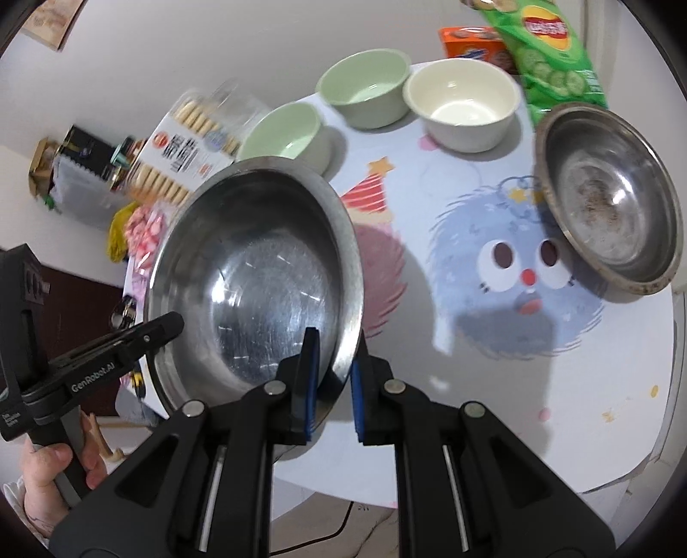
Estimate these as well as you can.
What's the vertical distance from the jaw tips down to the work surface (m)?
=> 0.103m
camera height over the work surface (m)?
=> 0.224m
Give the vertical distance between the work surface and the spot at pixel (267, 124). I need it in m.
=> 0.049m
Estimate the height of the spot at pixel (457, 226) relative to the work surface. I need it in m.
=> 0.000m
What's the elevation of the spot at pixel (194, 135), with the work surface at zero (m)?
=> 0.082m
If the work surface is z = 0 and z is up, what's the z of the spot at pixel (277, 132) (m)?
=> 0.031m
